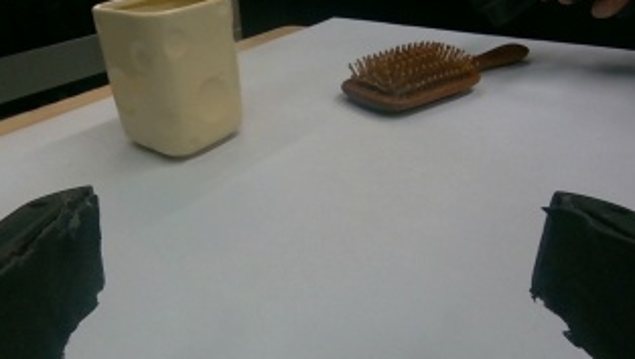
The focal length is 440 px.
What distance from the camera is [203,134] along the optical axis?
0.336 metres

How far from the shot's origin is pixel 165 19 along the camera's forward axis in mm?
280

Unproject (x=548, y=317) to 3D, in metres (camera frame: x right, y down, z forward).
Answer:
(0.105, 0.063, 0.209)

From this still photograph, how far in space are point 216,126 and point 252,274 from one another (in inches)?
6.09

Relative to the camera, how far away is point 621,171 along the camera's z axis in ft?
1.053

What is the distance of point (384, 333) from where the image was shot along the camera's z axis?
0.199 metres

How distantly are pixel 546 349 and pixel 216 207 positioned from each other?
19.2 centimetres

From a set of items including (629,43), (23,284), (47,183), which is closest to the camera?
(23,284)

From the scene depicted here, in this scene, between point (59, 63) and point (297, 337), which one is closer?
point (297, 337)

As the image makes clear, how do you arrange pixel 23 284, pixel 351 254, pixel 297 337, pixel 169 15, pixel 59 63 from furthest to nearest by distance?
pixel 59 63 → pixel 169 15 → pixel 351 254 → pixel 297 337 → pixel 23 284

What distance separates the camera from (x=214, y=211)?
0.278m

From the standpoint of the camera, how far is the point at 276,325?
201 millimetres

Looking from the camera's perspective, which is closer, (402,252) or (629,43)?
(402,252)

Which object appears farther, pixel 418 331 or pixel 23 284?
pixel 418 331

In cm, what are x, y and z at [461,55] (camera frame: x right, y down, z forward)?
(14.3, -12.4, 45.8)

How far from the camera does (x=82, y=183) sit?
0.306 metres

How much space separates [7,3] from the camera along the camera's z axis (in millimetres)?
1574

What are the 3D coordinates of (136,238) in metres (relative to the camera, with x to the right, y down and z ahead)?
(-0.108, 0.035, 0.254)

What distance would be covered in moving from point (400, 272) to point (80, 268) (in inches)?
7.09

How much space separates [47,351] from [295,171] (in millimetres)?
258

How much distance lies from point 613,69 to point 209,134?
436mm

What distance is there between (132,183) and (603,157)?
0.341m

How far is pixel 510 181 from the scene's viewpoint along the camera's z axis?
1.013 ft
